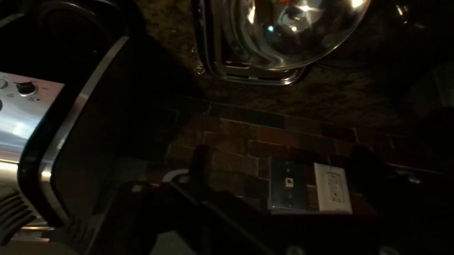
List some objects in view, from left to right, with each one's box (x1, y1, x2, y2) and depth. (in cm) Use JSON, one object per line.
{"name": "clear glass bowl", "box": [223, 0, 370, 70], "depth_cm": 24.0}
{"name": "white electrical outlet", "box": [314, 163, 353, 214], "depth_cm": 56.5}

